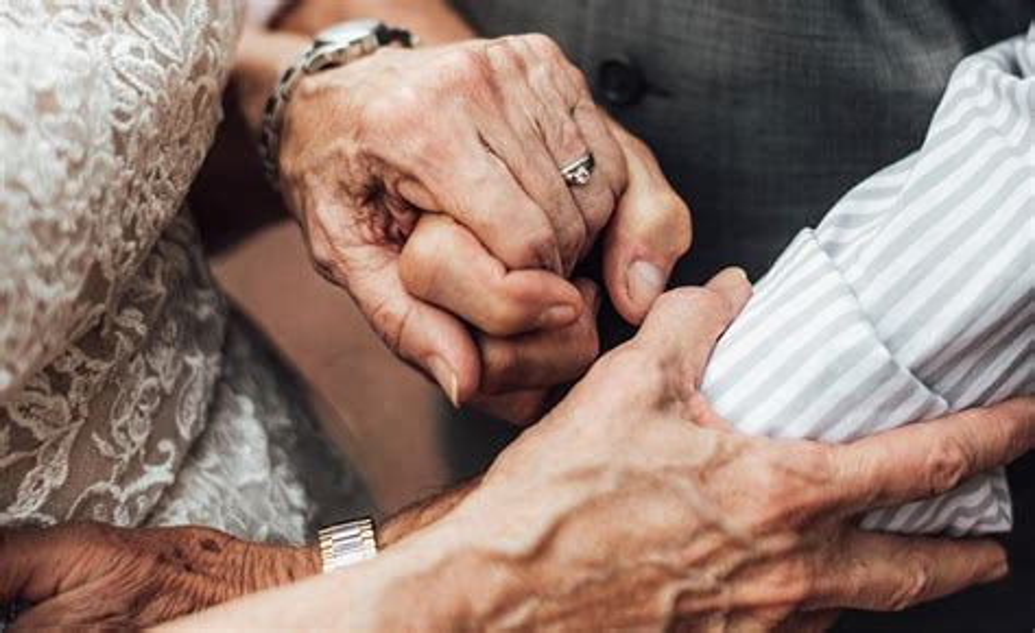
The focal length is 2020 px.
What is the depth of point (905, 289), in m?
0.561
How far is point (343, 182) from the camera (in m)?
0.614
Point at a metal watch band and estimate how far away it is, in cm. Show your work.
Position in the image: (317, 64)
Edge pixels: (260, 158), (374, 20)
Size in pixels = sqrt((374 - 260)^2 + (158 - 20)^2) = 179 px
Real size: about 5.8 cm
Distance = focal length * real size / size in pixels = 2020 * 5.8 / 179 = 65.5 cm
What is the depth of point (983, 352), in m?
0.566
